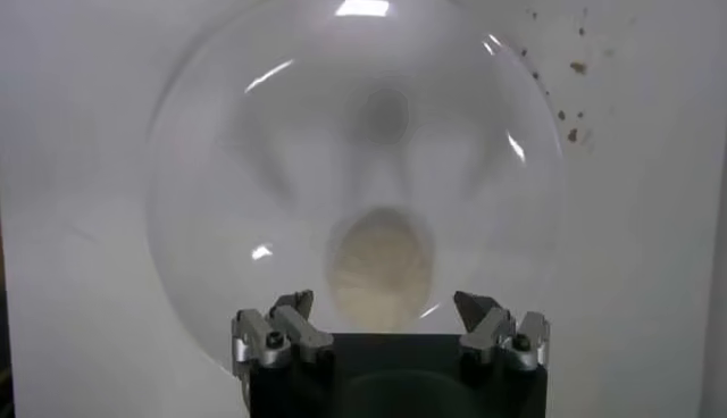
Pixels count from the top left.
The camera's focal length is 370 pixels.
**Question:** How far off is the plate seen at (227, 170) from whoever took this picture? Answer in millimeters. No need to be exact.
**Answer:** About 272 millimetres

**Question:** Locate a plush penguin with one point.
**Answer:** Not in frame

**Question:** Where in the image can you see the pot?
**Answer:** Not visible

